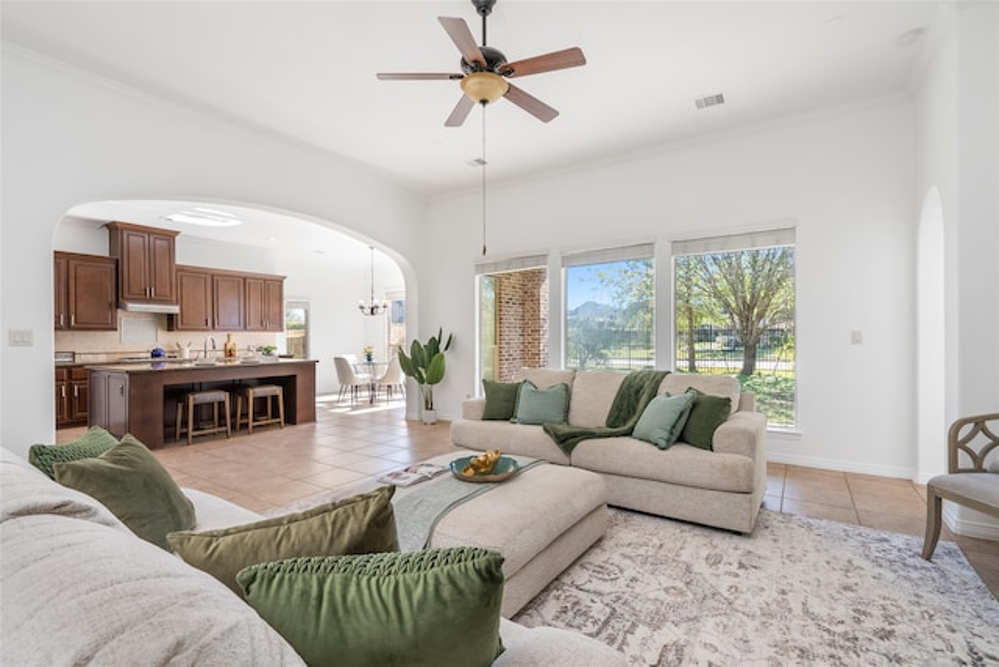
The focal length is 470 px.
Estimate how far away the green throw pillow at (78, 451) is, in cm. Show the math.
Opposite edges: (32, 465), (118, 439)
Actual size ≈ 33.1 cm
Size in the image = sqrt((118 - 32)^2 + (465 - 439)^2) = 90 px
Depth = focal length * actual size / size in the image = 470 * 33.1 / 90 = 172.9 cm
